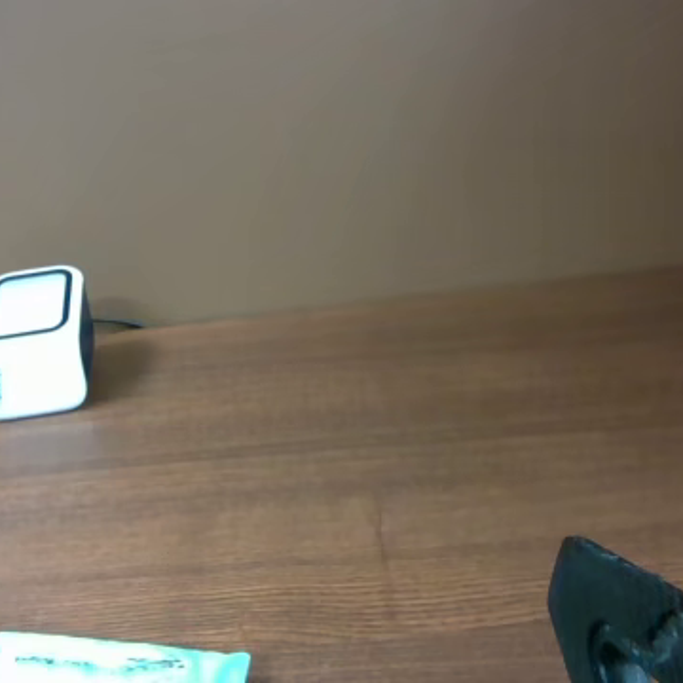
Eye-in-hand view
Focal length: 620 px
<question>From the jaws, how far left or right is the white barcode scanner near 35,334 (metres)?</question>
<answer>left 0.179</answer>
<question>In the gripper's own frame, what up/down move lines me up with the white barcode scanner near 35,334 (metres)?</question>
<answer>down 0.130</answer>
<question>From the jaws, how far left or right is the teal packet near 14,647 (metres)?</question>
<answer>left 0.108</answer>
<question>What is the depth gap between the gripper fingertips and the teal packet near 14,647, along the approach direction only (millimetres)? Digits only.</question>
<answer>119</answer>
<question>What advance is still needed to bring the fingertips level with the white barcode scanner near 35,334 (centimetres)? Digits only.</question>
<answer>37.7</answer>
